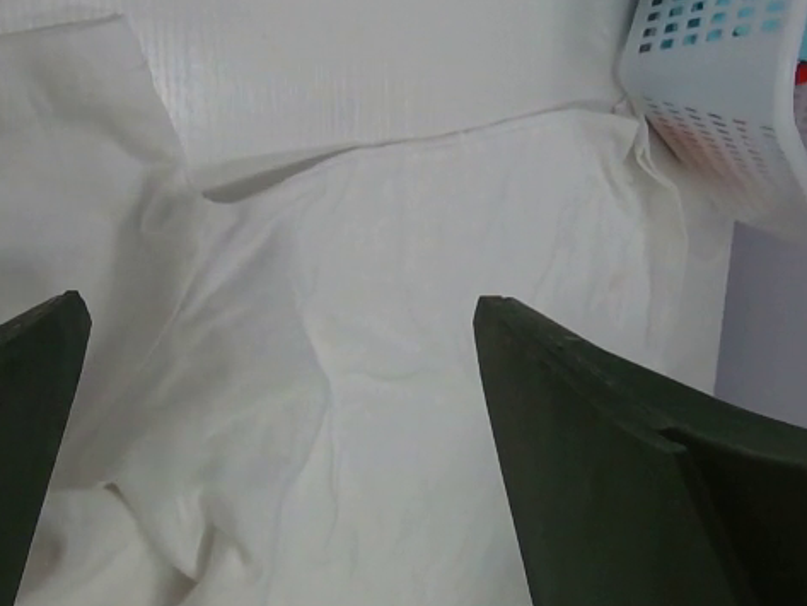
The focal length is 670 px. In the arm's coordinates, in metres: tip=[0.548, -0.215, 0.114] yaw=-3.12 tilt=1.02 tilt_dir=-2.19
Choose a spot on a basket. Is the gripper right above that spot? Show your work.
Basket: pixel (719, 17)
Spot straight below the gripper: (113, 268)
Gap right in the picture ~ 0.320 m
Gap up in the picture ~ 0.106 m
Picture right, in the arm's axes = (cos(yaw), sin(yaw)) = (cos(-3.12), sin(-3.12)) = (-1.000, -0.022)
Picture up, in the arm's axes = (-sin(yaw), cos(yaw)) = (0.022, -1.000)
Move = gap right * picture right + gap up * picture up = 0.320 * (-1.000, -0.022) + 0.106 * (0.022, -1.000) = (-0.318, -0.113) m
New position = tip + move = (0.548, -0.215) + (-0.318, -0.113) = (0.230, -0.328) m
Length of the move = sqrt((-0.318)**2 + (-0.113)**2) = 0.337 m
Lined up (within 0.02 m)? 0.337 >= 0.02, so no
